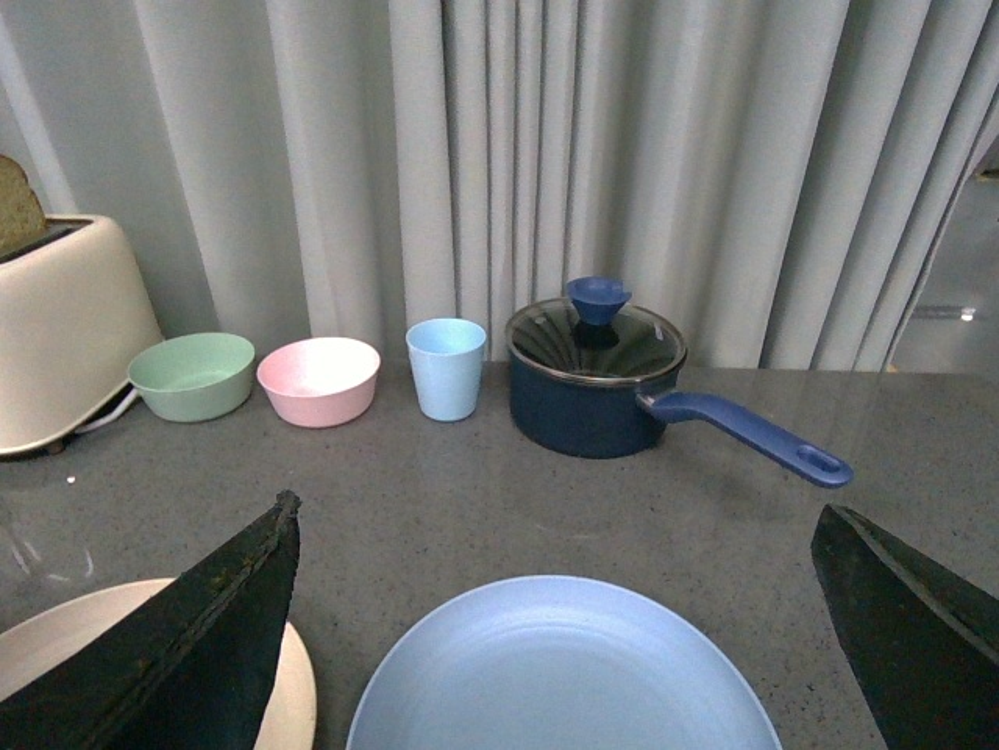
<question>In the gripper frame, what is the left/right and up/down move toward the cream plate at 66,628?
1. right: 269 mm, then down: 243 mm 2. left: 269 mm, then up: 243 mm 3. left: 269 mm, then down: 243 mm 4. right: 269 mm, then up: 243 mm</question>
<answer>3. left: 269 mm, then down: 243 mm</answer>
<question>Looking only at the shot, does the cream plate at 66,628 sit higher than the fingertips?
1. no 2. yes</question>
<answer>1. no</answer>
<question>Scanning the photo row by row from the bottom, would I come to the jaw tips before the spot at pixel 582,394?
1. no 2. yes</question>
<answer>2. yes</answer>
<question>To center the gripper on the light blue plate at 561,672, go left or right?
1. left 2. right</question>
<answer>2. right</answer>
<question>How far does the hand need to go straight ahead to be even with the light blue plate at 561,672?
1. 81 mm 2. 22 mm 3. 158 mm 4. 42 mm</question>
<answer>3. 158 mm</answer>
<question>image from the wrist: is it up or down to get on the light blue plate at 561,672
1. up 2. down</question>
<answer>2. down</answer>
